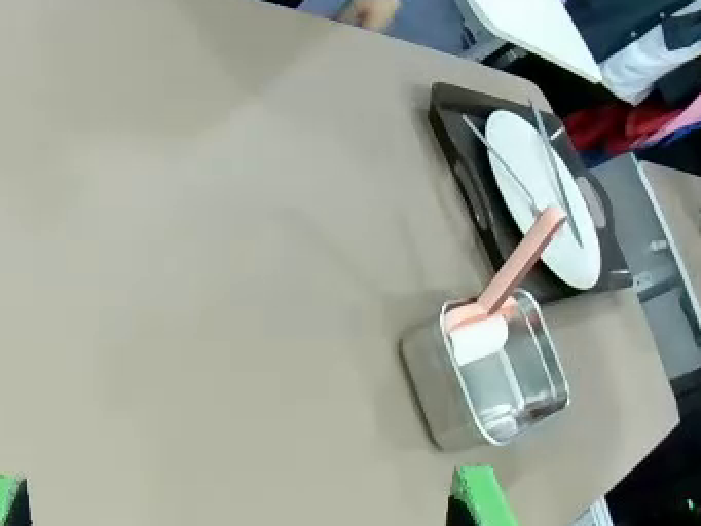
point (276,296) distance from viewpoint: 553 mm
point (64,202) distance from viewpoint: 450 mm
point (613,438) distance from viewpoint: 879 mm
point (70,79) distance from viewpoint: 497 mm
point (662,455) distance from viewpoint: 1984 mm
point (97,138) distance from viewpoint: 492 mm
